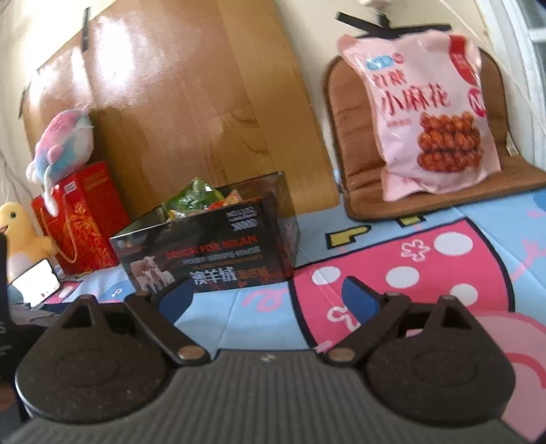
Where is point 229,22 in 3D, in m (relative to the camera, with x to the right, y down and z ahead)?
(-0.060, -0.312, 0.311)

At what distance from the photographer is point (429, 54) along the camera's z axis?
0.234 meters

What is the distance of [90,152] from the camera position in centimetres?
40.3

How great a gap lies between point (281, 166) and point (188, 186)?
0.544 feet

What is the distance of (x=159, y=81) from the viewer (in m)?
0.372

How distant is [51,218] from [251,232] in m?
0.473

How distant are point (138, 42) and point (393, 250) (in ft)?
1.718

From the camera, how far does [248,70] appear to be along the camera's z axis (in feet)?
1.131

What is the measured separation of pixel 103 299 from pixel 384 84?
1.561ft

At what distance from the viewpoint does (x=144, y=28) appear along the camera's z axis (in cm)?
32.9

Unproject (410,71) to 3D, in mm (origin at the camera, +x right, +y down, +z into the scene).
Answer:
(178, -184, 239)

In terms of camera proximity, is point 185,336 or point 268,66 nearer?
point 185,336

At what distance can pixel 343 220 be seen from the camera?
1.054 ft

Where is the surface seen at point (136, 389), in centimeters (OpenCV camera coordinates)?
(-2.8, 3.6, 4.0)

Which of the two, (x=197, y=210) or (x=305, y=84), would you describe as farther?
(x=305, y=84)

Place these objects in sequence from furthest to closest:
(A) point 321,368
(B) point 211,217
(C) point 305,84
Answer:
(C) point 305,84, (B) point 211,217, (A) point 321,368

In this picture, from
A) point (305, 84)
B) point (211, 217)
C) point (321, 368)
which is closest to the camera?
point (321, 368)

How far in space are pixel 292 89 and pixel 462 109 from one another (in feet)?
0.818

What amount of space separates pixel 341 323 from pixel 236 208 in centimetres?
12.4

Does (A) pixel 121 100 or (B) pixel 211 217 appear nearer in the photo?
(B) pixel 211 217

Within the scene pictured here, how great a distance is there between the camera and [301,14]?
310 mm

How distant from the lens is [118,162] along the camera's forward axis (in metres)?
0.457

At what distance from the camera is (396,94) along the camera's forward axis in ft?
0.847
